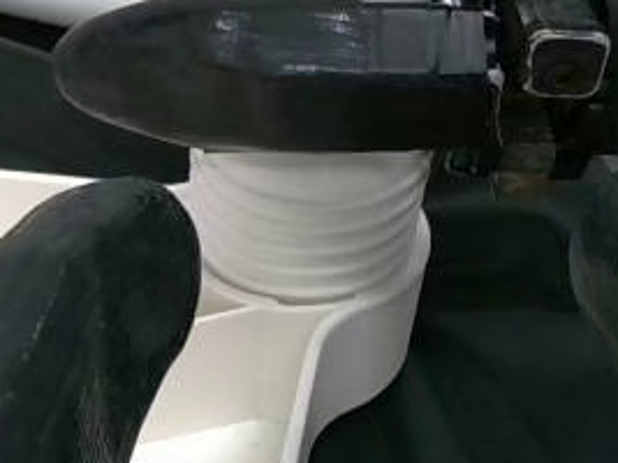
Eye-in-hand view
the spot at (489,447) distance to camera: 20.0 cm
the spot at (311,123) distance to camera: 15.7 cm
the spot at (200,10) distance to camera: 15.7 cm
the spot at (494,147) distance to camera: 16.7 cm
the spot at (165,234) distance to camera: 9.6 cm
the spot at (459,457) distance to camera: 19.8 cm
